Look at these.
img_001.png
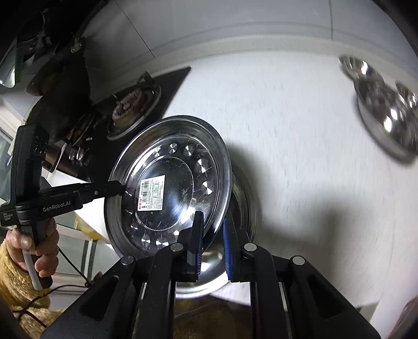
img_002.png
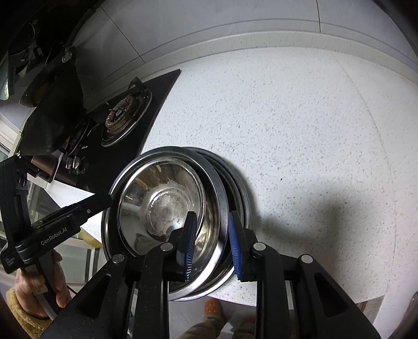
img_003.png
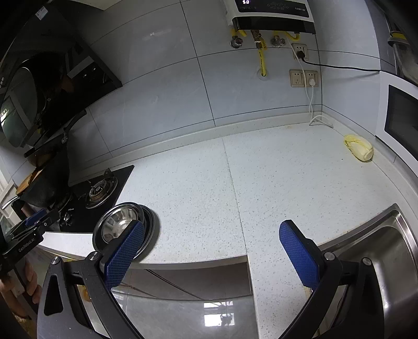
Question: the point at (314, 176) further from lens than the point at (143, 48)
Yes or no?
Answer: no

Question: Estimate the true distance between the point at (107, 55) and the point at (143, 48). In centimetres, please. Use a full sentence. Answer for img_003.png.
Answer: In the real scene, the point at (107, 55) and the point at (143, 48) are separated by 18 cm, point to point.

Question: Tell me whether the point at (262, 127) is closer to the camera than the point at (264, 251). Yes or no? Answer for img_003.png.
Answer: no

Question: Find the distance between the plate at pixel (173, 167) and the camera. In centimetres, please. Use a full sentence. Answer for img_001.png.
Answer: The distance from the camera to the plate at pixel (173, 167) is 17 cm.

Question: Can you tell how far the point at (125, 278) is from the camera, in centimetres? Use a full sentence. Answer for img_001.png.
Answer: The camera sees the point at (125, 278) at a depth of 6 cm.

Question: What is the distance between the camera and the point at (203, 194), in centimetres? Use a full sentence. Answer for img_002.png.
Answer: From where the picture was taken, the point at (203, 194) is about 17 cm away.

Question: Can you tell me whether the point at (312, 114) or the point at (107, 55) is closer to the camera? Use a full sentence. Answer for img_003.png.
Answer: In the depth comparison of the point at (312, 114) and the point at (107, 55), the closer one is the point at (107, 55).

